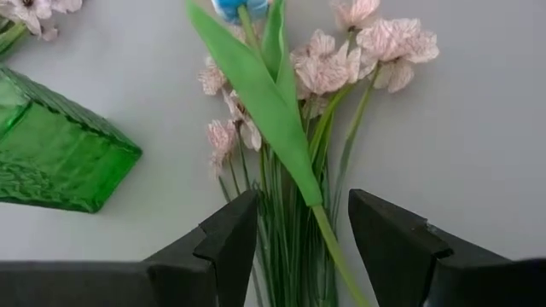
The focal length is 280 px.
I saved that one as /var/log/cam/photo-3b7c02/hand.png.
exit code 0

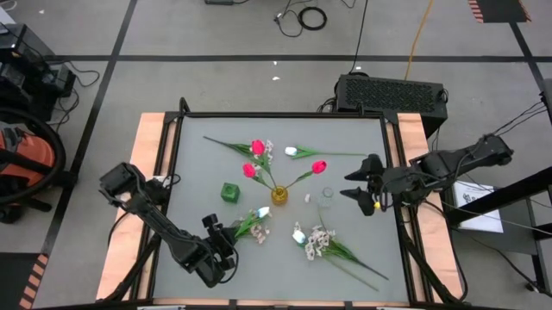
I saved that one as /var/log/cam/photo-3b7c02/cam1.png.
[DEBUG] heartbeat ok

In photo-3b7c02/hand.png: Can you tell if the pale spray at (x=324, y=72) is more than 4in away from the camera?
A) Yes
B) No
A)

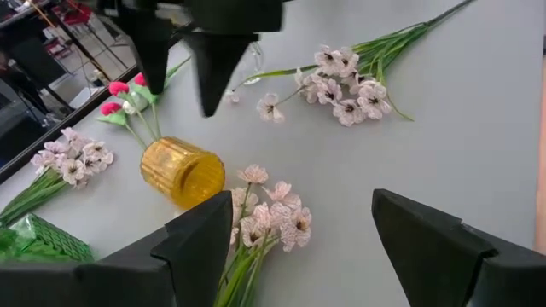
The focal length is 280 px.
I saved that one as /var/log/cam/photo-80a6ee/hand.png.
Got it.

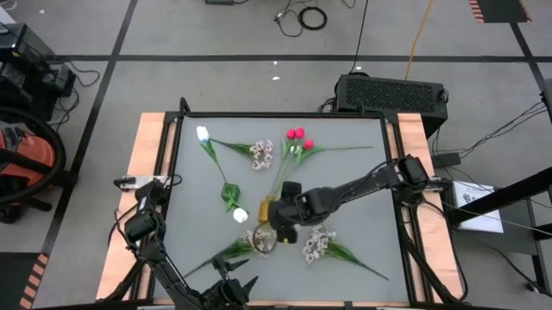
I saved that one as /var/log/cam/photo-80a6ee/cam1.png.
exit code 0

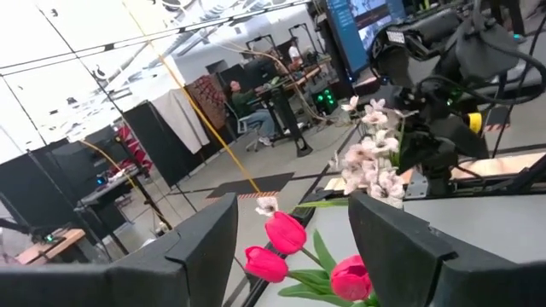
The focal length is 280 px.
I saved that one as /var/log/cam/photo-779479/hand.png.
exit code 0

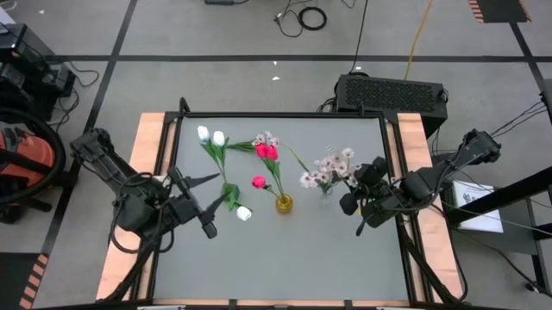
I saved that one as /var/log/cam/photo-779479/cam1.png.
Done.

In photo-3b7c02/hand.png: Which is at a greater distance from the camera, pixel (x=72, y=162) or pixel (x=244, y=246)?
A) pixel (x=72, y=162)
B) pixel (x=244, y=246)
A)

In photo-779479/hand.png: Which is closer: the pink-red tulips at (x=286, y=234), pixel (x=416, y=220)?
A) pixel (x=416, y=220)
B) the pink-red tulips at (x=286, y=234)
A)

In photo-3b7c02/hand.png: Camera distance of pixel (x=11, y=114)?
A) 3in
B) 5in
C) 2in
B)

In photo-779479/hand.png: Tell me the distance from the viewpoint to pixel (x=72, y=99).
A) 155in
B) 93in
A)

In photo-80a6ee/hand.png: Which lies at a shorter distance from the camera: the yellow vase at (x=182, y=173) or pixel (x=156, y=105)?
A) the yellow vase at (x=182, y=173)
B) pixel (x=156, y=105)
A)

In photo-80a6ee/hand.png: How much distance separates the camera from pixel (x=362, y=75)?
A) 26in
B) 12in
B)

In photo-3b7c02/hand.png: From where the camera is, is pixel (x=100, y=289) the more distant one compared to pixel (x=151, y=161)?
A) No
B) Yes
A)

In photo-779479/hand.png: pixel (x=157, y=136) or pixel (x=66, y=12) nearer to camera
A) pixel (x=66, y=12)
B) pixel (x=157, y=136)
A)

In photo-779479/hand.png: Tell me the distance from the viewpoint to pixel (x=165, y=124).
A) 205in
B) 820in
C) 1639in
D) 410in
A)

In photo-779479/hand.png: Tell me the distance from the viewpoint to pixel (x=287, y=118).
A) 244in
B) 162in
B)

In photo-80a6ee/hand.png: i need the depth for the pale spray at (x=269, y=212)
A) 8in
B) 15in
A)

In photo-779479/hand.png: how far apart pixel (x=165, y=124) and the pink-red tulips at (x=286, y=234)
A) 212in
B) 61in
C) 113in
A)

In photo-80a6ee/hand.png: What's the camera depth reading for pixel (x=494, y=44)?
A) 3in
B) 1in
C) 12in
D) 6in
C)

